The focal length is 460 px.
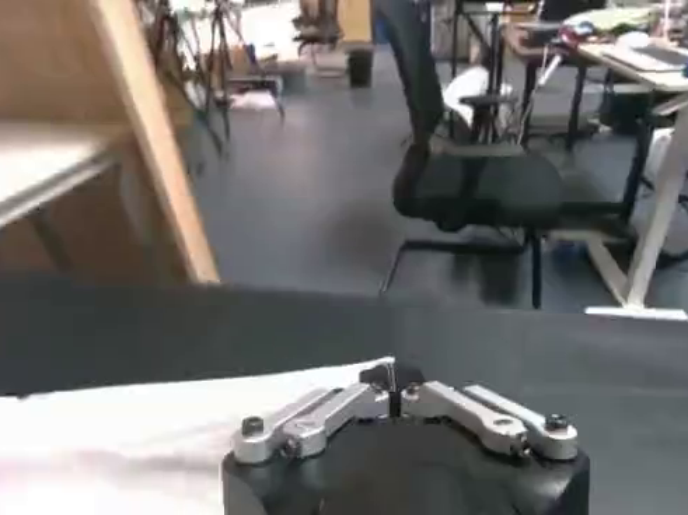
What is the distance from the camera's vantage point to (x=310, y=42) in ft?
19.23

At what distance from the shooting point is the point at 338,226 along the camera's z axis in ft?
7.76

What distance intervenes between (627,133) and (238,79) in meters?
3.68

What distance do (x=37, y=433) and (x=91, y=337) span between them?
0.13 m

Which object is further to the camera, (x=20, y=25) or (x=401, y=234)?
(x=401, y=234)

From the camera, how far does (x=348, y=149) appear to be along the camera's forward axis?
337.6 cm

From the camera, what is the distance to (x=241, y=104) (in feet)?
14.80

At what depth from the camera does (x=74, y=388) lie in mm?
383

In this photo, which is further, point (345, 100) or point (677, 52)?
point (345, 100)

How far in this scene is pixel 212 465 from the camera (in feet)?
0.96

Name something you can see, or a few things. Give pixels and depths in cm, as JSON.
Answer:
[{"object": "cloth", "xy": [98, 435], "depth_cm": 31.6}]

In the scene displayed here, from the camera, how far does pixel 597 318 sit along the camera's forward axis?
401mm

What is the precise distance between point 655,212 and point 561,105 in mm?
2426

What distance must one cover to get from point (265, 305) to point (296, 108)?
13.722ft

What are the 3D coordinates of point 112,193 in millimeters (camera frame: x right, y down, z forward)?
(-574, -158, 1163)

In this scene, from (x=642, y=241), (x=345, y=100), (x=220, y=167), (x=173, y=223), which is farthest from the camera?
(x=345, y=100)

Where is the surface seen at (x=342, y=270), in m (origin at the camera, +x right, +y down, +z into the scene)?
(-0.003, 0.058, 2.003)

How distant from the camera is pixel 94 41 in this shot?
1165mm
